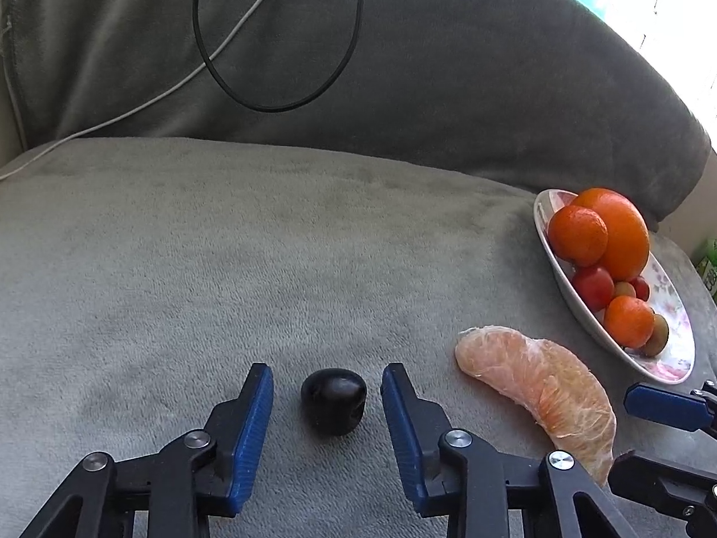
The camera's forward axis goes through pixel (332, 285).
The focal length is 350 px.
**Question:** Determine the 3D coordinates of the peeled citrus segment in the camera frame, defined as x right, y down, z forward, and express them in millimetres.
**Answer:** (92, 46, 128)

